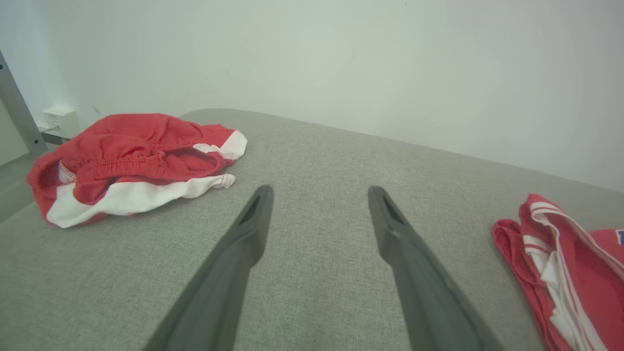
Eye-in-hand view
- Determine whether the spot at (98, 30) or the spot at (421, 26) is closer to the camera.
= spot at (421, 26)
- The spot at (214, 68) or the spot at (192, 206), which one's closer?
= spot at (192, 206)
- How far does the spot at (318, 99) lie from the point of view of this shot (millimetres)? Digits only.
= 615
- How far does the camera sit from the spot at (478, 151) (millimetres)? Digits only.
= 626
- How far is the spot at (113, 25) from me, looking through this camera (millimetres)? Digits only.
= 588
- How far is the spot at (421, 26) located from the spot at (192, 206) (millimetres)? Digits only.
= 578
